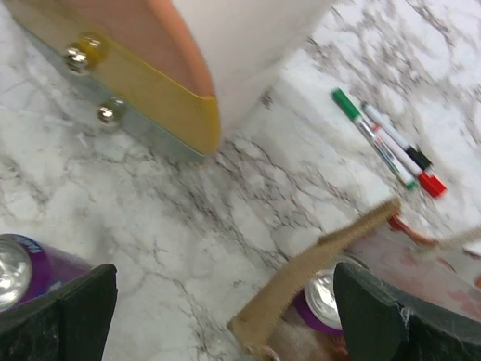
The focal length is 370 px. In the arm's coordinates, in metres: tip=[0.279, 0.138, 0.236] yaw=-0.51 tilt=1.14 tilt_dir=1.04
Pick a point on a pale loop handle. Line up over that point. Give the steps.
Pale loop handle: pixel (461, 237)
Spot straight below the gripper: (218, 300)
Gap right in the picture ≈ 0.141 m
Gap up in the picture ≈ 0.026 m
Picture right, in the arm's axes = (cos(yaw), sin(yaw)) = (cos(-0.51), sin(-0.51)) = (0.873, -0.488)
Picture up, in the arm's axes = (-sin(yaw), cos(yaw)) = (0.488, 0.873)
Move = gap right * picture right + gap up * picture up = 0.141 * (0.873, -0.488) + 0.026 * (0.488, 0.873) = (0.136, -0.046) m
Goal = tip + move = (0.279, 0.138) + (0.136, -0.046) = (0.415, 0.092) m
Distance to move = sqrt(0.136^2 + (-0.046)^2) = 0.144 m
Lined up to begin with (within 0.02 m)? 0.144 >= 0.02, so no
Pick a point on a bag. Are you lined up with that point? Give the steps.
Bag: pixel (458, 280)
Spot straight below the gripper: (218, 300)
Gap right in the picture ≈ 0.165 m
Gap up in the picture ≈ 0.005 m
Picture right, in the arm's axes = (cos(yaw), sin(yaw)) = (cos(-0.51), sin(-0.51)) = (0.873, -0.488)
Picture up, in the arm's axes = (-sin(yaw), cos(yaw)) = (0.488, 0.873)
Move = gap right * picture right + gap up * picture up = 0.165 * (0.873, -0.488) + 0.005 * (0.488, 0.873) = (0.146, -0.076) m
Goal = tip + move = (0.279, 0.138) + (0.146, -0.076) = (0.425, 0.062) m
Distance to move = sqrt(0.146^2 + (-0.076)^2) = 0.165 m
Lined up (within 0.02 m)? 0.165 >= 0.02, so no
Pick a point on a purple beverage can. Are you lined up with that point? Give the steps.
Purple beverage can: pixel (2, 271)
Spot straight below the gripper: (218, 300)
Gap right in the picture ≈ -0.149 m
Gap up in the picture ≈ 0.013 m
Picture right, in the arm's axes = (cos(yaw), sin(yaw)) = (cos(-0.51), sin(-0.51)) = (0.873, -0.488)
Picture up, in the arm's axes = (-sin(yaw), cos(yaw)) = (0.488, 0.873)
Move = gap right * picture right + gap up * picture up = -0.149 * (0.873, -0.488) + 0.013 * (0.488, 0.873) = (-0.124, 0.084) m
Goal = tip + move = (0.279, 0.138) + (-0.124, 0.084) = (0.155, 0.222) m
Distance to move = sqrt((-0.124)^2 + 0.084^2) = 0.150 m
Lined up (within 0.02 m)? 0.150 >= 0.02, so no
